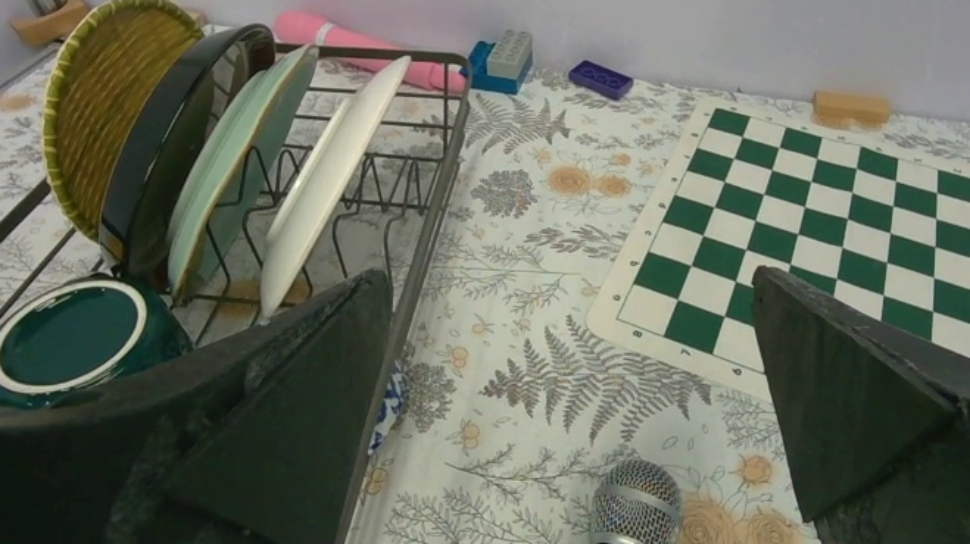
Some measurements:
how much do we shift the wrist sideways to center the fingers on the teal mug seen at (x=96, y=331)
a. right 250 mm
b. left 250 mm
b

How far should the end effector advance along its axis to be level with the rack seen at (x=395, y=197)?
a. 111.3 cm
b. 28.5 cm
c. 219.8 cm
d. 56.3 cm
b

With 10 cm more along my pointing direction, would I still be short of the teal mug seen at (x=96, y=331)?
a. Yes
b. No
b

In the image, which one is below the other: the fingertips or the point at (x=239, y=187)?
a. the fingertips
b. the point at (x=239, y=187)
a

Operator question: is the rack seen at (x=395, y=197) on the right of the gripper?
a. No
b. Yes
a

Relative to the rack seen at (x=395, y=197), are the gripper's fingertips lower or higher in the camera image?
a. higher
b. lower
b

